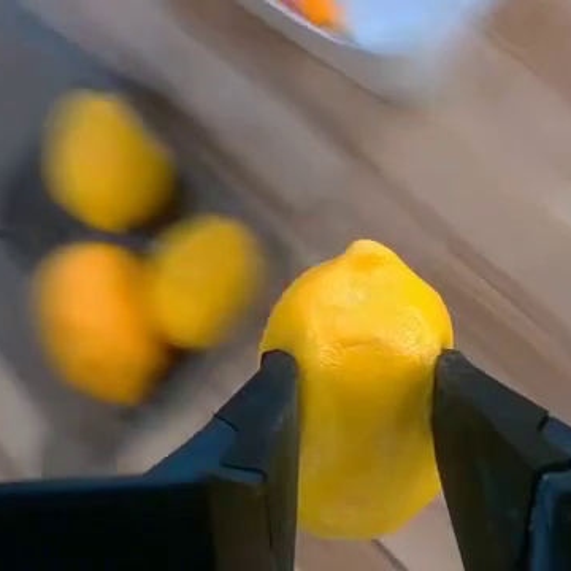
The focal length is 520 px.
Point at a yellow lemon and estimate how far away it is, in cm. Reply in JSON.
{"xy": [360, 318], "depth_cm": 10.3}
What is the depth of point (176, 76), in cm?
27.9
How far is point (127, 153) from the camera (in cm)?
24.6
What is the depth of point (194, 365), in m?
0.279
